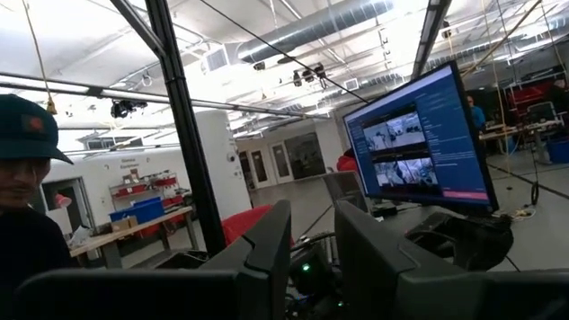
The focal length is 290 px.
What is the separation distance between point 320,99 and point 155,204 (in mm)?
3359

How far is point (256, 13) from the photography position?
3.503 meters

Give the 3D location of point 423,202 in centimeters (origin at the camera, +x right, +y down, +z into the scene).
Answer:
(50.0, 15.3, 103.8)

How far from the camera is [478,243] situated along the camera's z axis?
0.483 m

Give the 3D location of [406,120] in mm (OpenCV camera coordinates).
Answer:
(420, -137, 996)

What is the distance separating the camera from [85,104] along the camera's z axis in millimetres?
4470

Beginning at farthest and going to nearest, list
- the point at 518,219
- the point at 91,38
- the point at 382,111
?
1. the point at 518,219
2. the point at 91,38
3. the point at 382,111

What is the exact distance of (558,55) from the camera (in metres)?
4.751

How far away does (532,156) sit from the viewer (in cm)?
487.5

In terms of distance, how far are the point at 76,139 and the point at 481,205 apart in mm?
5563

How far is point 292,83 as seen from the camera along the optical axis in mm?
5165

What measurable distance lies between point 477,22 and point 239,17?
11.942 feet

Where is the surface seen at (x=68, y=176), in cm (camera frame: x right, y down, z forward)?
(-346.3, 26.7, 462.9)

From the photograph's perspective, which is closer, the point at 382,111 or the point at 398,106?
the point at 398,106

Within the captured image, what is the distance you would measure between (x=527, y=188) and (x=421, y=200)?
425.1 centimetres

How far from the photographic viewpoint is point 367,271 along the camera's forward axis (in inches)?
2.87

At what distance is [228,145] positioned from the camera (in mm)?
4551

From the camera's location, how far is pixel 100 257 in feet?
10.262

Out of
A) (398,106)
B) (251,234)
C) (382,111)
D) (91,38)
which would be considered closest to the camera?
(251,234)

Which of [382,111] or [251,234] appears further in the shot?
[382,111]

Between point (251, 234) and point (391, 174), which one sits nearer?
point (251, 234)

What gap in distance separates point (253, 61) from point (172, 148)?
2.701m

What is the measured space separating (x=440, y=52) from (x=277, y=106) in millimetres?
2946
